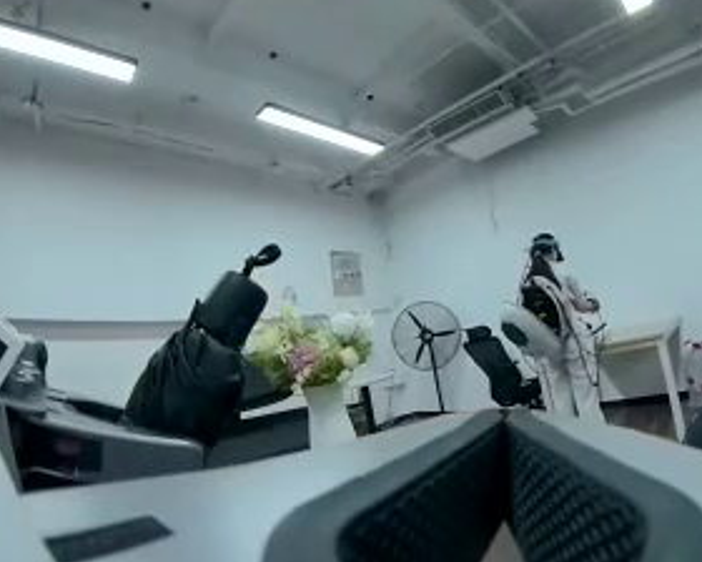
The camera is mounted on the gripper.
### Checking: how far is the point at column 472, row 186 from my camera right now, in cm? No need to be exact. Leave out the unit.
386

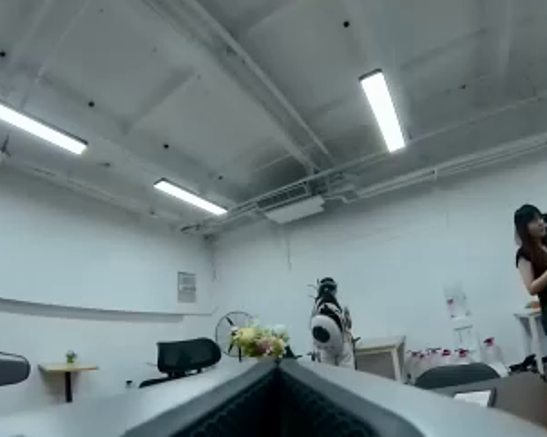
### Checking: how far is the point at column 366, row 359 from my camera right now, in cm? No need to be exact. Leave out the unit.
330

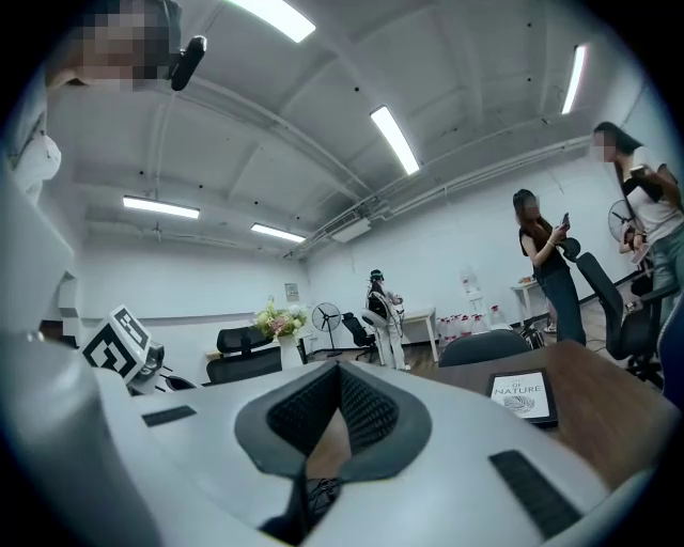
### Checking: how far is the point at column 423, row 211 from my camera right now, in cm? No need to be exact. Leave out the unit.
290

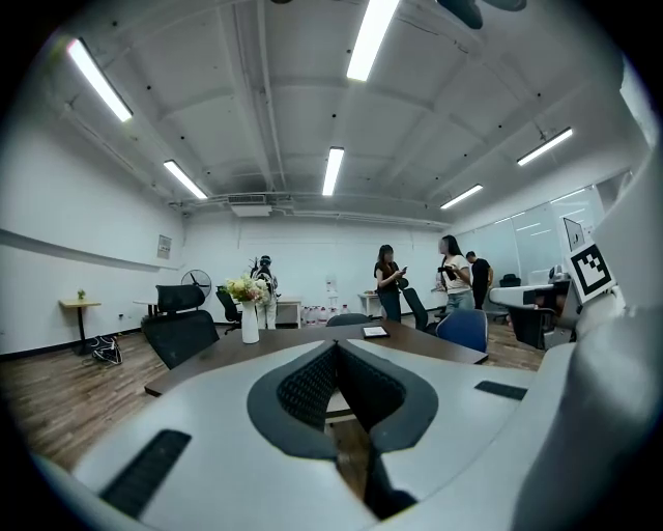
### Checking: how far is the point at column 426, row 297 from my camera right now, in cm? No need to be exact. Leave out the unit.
412

